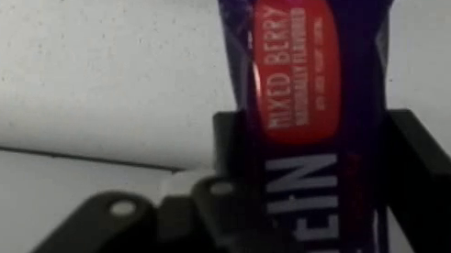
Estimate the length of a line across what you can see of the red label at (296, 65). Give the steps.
Physical size ≈ 1.9 cm
Opposite edges: (253, 68), (339, 64)
Size in the image = sqrt((339 - 253)^2 + (68 - 64)^2) = 86 px
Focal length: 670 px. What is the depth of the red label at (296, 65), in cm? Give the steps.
Distance = focal length * physical size / size in the image = 670 * 1.9 / 86 = 14.8 cm
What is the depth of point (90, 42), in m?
0.547
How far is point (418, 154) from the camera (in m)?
0.140
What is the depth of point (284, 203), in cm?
15.7
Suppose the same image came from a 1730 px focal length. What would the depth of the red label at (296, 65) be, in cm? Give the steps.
Distance = focal length * physical size / size in the image = 1730 * 1.9 / 86 = 38.2 cm
